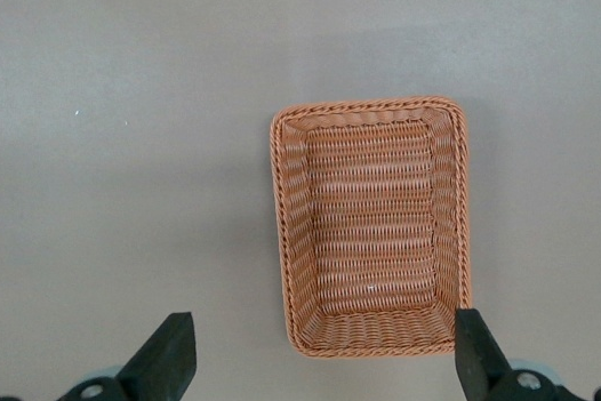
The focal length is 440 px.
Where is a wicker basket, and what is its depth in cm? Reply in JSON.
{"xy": [370, 171], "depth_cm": 60.2}
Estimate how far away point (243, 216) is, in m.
0.620
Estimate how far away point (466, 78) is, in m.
0.581
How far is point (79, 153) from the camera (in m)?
0.622
